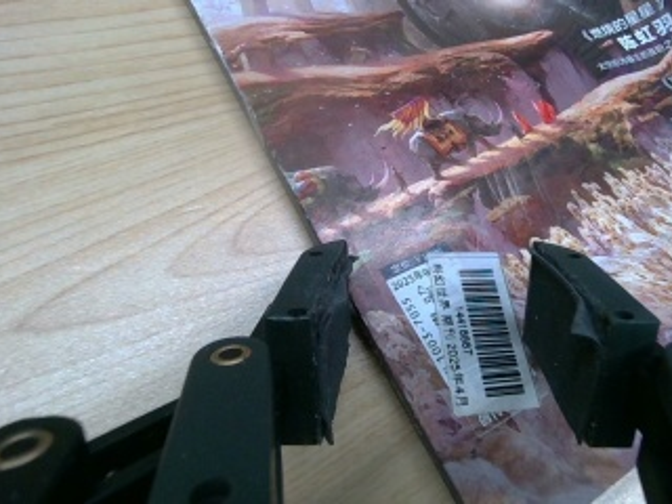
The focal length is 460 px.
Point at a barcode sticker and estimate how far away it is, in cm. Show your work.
Pixel: (481, 324)
Opposite edges: (464, 255), (498, 413)
Size in the image = sqrt((498 - 464)^2 + (413 - 255)^2) = 162 px
Actual size ≈ 3.5 cm
Distance = focal length * actual size / size in the image = 460 * 3.5 / 162 = 9.9 cm
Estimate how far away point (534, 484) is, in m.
0.086
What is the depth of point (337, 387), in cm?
8.2
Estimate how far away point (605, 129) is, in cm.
15.8
